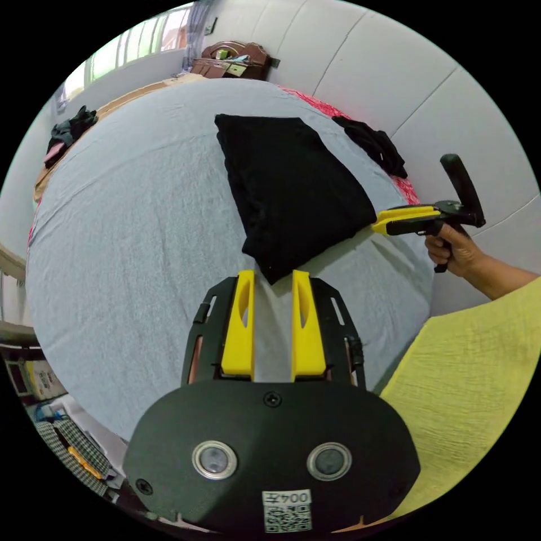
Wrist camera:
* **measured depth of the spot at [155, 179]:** 19 centimeters
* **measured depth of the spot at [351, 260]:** 24 centimeters
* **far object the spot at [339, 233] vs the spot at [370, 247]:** the spot at [370, 247]
